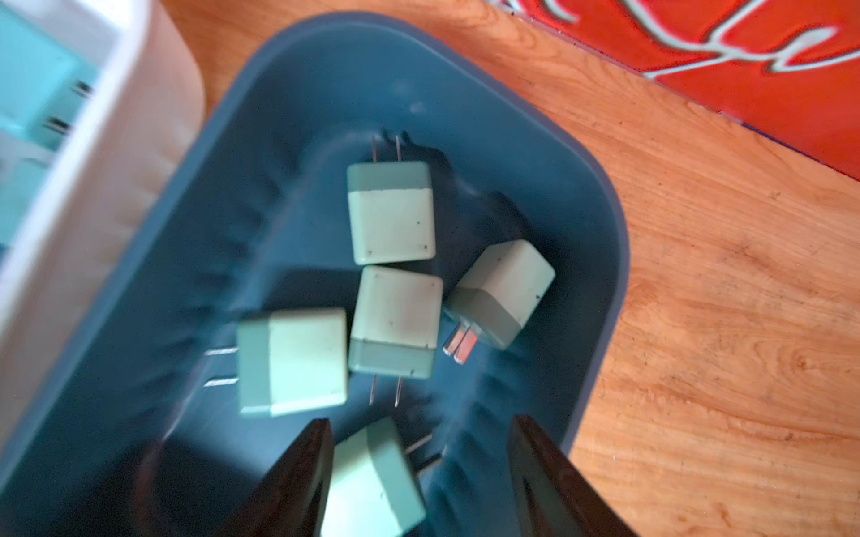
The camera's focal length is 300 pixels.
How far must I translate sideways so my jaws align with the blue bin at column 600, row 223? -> right: 7.8 centimeters
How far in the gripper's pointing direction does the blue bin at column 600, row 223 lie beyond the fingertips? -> about 6.4 centimeters
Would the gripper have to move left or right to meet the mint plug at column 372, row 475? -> left
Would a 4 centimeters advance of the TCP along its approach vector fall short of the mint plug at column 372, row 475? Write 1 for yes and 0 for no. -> 0
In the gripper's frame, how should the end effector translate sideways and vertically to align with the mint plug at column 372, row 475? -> left: 2.2 centimeters, down: 5.2 centimeters
